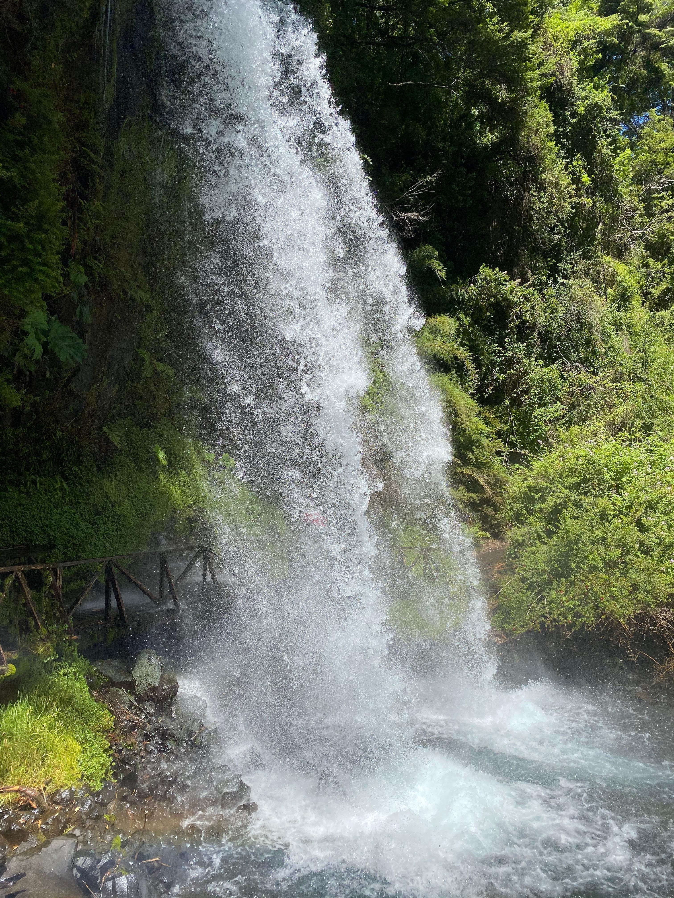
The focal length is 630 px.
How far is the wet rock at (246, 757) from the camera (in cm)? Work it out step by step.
Endpoints: (234, 765), (261, 755)
Physical size ~ 28.1 cm
Size in pixels = sqrt((261 - 234)**2 + (765 - 755)**2) = 29 px
Depth = focal length * physical size / size in pixels = 630 * 28.1 / 29 = 610.4 cm
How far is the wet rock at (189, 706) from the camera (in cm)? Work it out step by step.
Endpoints: (171, 708), (206, 708)
Physical size ~ 37.5 cm
Size in pixels = 206 - 171 = 35 px
Depth = focal length * physical size / size in pixels = 630 * 37.5 / 35 = 675.0 cm
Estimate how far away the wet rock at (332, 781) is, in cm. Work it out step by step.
Endpoints: (316, 791), (345, 791)
Physical size ~ 26.5 cm
Size in pixels = 345 - 316 = 29 px
Depth = focal length * physical size / size in pixels = 630 * 26.5 / 29 = 575.7 cm
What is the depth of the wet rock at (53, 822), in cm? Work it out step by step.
Endpoints: (65, 813), (46, 837)
Physical size ~ 25.0 cm
Size in pixels = sqrt((65 - 46)**2 + (837 - 813)**2) = 31 px
Depth = focal length * physical size / size in pixels = 630 * 25.0 / 31 = 508.1 cm
